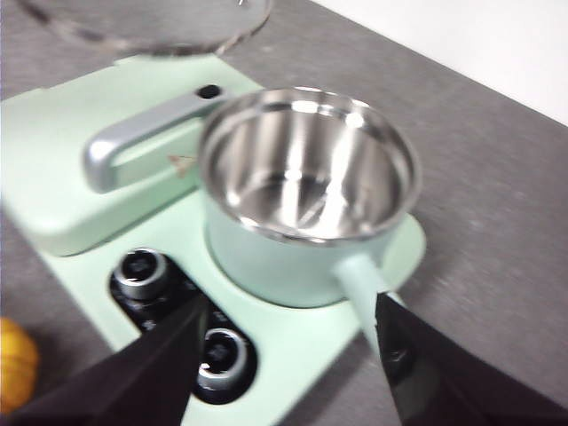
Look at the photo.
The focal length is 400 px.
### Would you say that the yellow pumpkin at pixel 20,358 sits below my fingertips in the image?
Yes.

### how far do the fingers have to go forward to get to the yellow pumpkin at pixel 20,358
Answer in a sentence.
Counting only the direction the gripper points, the yellow pumpkin at pixel 20,358 is ahead of the jaw tips by 4.5 inches.

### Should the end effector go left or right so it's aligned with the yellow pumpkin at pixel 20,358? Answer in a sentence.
The yellow pumpkin at pixel 20,358 is positioned to the gripper's left.

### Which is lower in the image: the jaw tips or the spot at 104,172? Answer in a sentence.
In the image, the jaw tips appear lower than the spot at 104,172.

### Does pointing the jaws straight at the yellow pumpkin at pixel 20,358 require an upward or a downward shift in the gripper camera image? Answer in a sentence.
In the camera picture, the jaws need to travel toward the yellow pumpkin at pixel 20,358 by going down.

